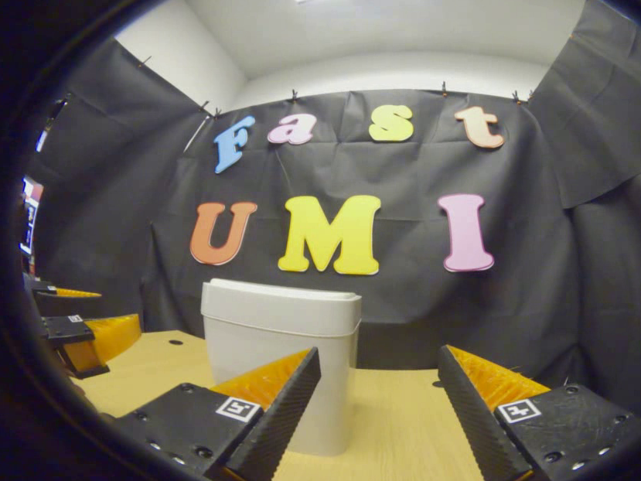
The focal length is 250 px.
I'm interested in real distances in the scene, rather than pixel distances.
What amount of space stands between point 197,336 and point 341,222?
82.1cm

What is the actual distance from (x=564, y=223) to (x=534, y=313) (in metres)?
0.39

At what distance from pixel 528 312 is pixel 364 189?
76.3 centimetres

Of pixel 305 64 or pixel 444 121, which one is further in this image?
pixel 305 64

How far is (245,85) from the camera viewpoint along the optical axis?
1924 mm

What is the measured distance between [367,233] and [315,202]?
237mm

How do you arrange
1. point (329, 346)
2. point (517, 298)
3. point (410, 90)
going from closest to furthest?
point (329, 346)
point (517, 298)
point (410, 90)

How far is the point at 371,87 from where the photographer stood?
3.521 ft

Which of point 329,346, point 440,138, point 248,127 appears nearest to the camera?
point 329,346

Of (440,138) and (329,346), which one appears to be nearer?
(329,346)

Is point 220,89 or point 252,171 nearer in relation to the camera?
point 252,171

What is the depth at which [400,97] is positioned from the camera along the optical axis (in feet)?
3.17

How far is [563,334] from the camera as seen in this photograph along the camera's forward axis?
0.46 m

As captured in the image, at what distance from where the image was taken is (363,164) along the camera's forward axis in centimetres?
91.0

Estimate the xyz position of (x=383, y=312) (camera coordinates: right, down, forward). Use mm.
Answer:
(190, 255, 724)

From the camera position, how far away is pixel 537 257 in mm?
580

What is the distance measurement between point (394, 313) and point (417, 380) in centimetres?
25.3

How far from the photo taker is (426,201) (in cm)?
79.0

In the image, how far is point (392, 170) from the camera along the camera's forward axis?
0.87 meters

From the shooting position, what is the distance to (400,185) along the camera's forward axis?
84.3 centimetres

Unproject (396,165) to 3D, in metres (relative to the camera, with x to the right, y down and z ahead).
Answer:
(0.277, -0.331, 0.873)

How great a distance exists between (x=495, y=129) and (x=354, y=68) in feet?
4.68

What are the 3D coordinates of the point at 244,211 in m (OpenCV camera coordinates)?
(-0.321, -0.134, 0.993)
